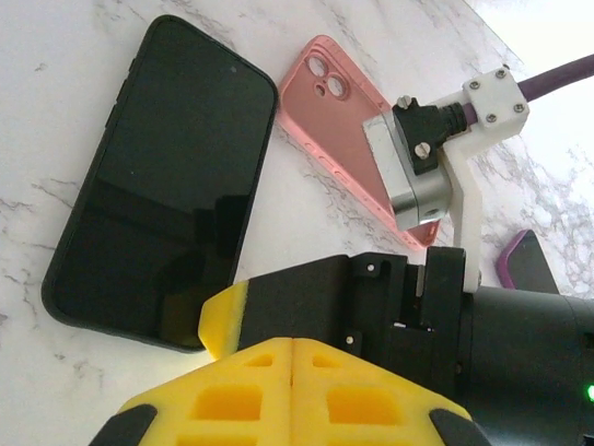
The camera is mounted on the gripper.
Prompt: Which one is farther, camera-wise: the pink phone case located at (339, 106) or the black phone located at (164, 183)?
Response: Probably the pink phone case.

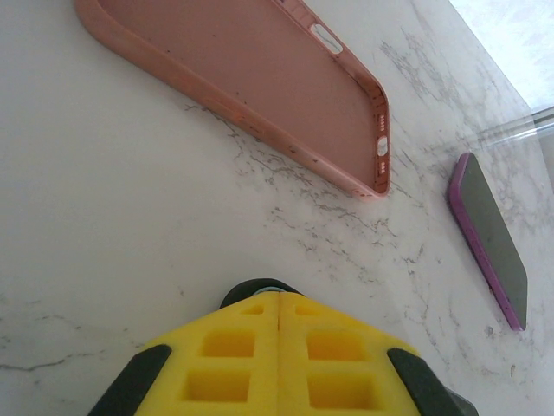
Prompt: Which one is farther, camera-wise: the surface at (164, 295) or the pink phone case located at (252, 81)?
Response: Probably the pink phone case located at (252, 81).

